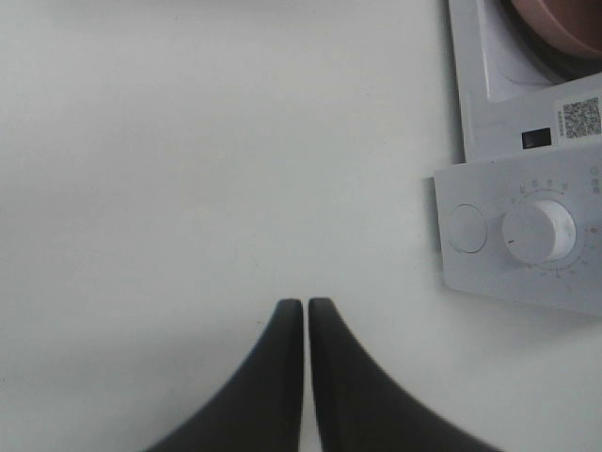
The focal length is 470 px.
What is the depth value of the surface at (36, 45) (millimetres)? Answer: about 261 millimetres
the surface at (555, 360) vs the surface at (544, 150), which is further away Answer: the surface at (555, 360)
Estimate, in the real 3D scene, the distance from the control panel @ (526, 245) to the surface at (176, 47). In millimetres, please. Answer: about 245 millimetres
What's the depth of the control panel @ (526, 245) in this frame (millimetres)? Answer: about 283 millimetres
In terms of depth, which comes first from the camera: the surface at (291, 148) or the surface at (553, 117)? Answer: the surface at (553, 117)
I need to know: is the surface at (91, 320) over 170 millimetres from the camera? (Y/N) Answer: Y
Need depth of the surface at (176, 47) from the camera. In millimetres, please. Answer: about 293 millimetres
